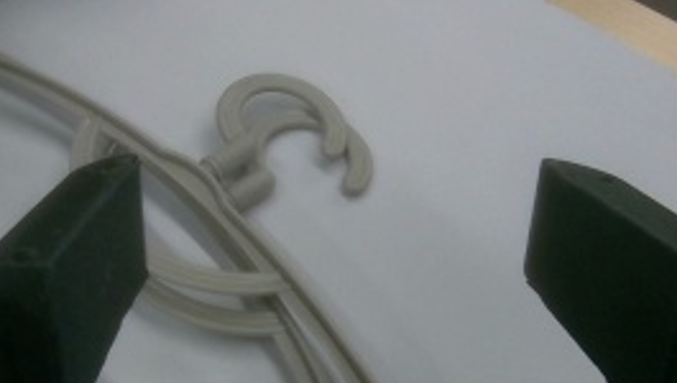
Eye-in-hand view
- what depth is the hook located at column 312, row 98 at
Report lengths in centimetres. Tell me briefly.
- 28.9 cm.
- Checking: how far is the hook located at column 312, row 98 from the point at column 228, row 95, in centimetres? Tell me briefly.
- I get 4.5 cm.
- The point at column 167, row 363 to the point at column 289, row 261, how far, in centimetres? Tell me briefly.
- That's roughly 6.3 cm.
- What's the depth to the point at column 100, row 236, in centimetres? Tell me briefly.
- 7.7 cm from the camera.
- Which one's nearer, the point at column 312, row 325 or the point at column 369, row 8? Tell me briefly.
- The point at column 312, row 325 is the nearer one.
- Depth to the point at column 289, row 261, please. Report lengths in centimetres. Tell me briefly.
- The point at column 289, row 261 sits about 23.7 cm away.
